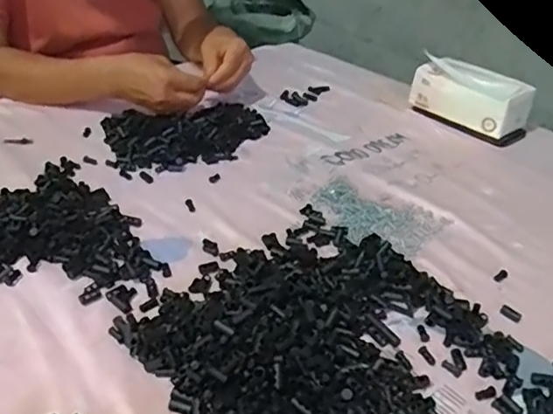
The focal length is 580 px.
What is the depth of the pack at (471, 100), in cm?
90.5
